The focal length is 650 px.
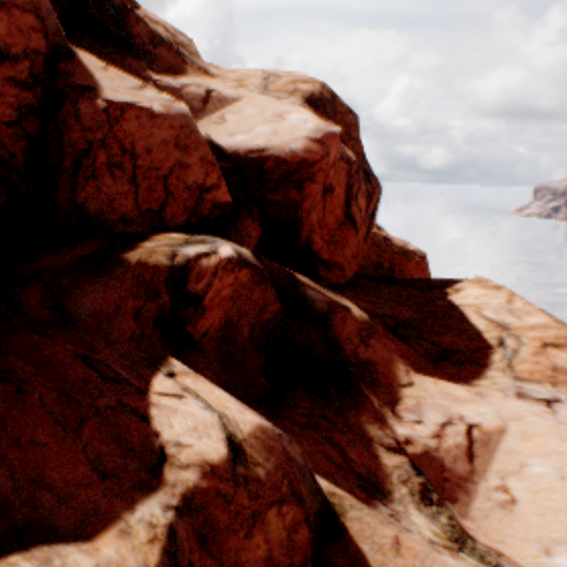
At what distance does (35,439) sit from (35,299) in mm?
5254

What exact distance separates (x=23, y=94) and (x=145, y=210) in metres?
4.62

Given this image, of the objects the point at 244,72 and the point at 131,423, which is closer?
the point at 131,423

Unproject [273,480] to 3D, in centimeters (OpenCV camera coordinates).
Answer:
(-21, 360, 1145)

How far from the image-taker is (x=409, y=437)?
55.3 feet

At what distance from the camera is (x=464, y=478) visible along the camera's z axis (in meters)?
16.7

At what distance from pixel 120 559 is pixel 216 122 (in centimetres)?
1868

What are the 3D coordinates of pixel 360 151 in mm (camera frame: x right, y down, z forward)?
(3103, -5501, 30632)

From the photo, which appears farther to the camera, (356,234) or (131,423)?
(356,234)

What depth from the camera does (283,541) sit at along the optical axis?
11058 mm

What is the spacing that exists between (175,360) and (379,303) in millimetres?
11375

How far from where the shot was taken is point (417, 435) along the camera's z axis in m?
17.0

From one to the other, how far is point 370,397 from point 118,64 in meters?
14.9

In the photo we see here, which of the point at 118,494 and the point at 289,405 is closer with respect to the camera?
the point at 118,494

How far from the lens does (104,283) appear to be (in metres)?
14.8

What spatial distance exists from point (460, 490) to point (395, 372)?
13.7ft

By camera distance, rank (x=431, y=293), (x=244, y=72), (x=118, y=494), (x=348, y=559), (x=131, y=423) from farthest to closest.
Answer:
(x=244, y=72), (x=431, y=293), (x=348, y=559), (x=131, y=423), (x=118, y=494)

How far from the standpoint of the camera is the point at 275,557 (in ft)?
35.4

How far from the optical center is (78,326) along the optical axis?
14.0 meters

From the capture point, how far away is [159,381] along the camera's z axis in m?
12.6

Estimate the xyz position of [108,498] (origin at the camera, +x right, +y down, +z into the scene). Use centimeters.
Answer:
(-261, 322, 908)

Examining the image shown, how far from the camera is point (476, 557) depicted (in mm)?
13904

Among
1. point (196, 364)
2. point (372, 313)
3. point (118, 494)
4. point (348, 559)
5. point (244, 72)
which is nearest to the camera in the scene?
point (118, 494)
